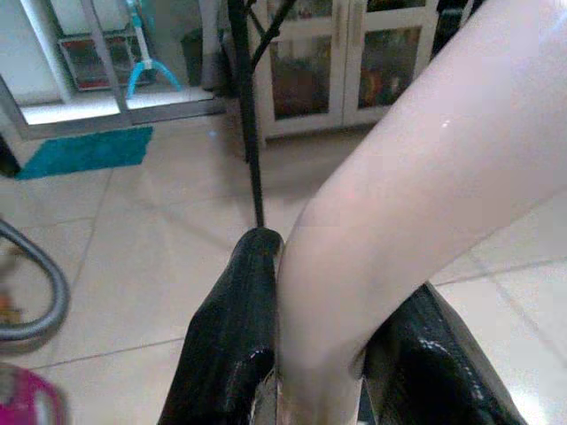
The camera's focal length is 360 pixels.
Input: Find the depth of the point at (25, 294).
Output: 91.0 centimetres.
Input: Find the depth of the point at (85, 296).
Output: 89.2 centimetres.
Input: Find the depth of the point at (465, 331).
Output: 6.3 centimetres.
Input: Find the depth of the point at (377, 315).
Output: 6.0 centimetres.
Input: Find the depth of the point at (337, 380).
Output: 7.0 centimetres.
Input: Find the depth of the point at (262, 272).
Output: 6.8 centimetres.
